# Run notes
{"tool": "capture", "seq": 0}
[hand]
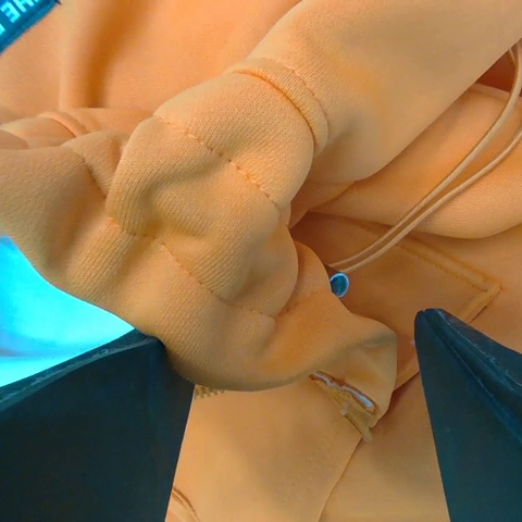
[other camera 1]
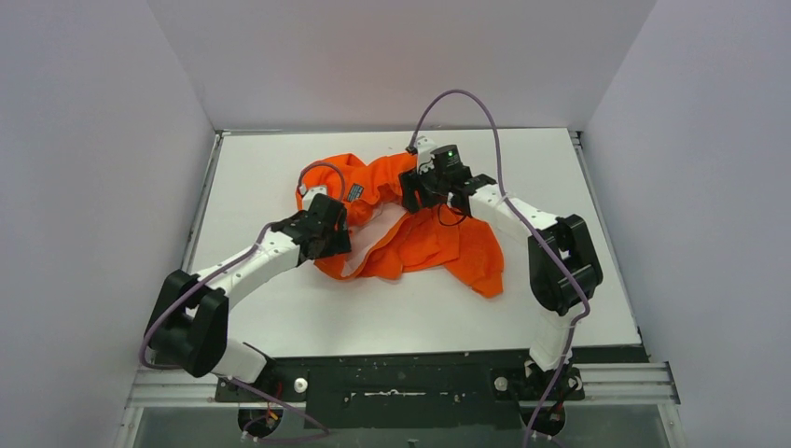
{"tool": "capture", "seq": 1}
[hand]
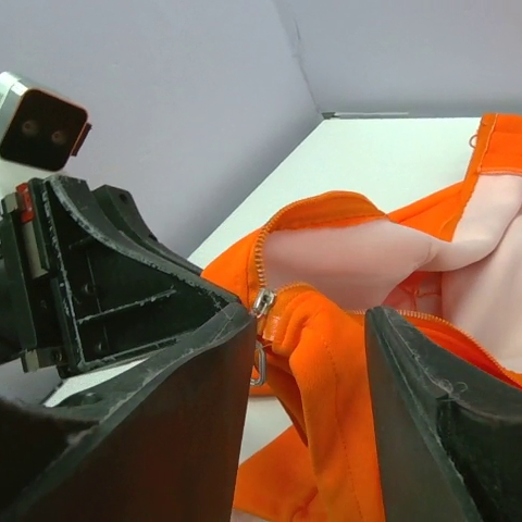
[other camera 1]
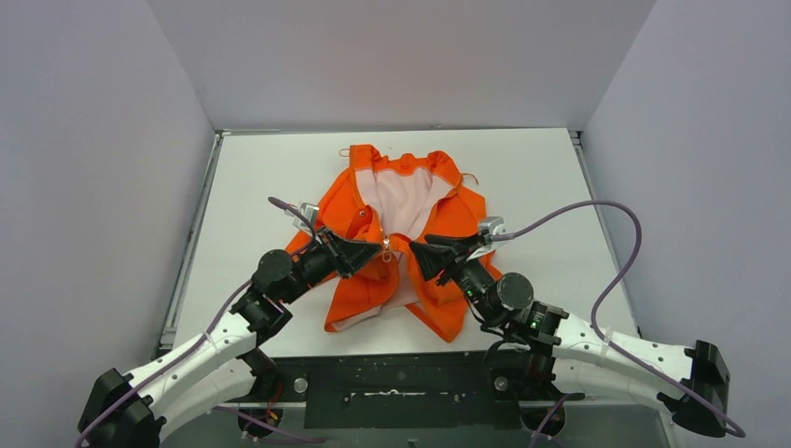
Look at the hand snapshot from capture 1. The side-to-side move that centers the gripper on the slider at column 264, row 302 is 0.020 meters left.
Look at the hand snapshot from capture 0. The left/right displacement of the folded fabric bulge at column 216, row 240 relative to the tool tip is 0.020 meters left.
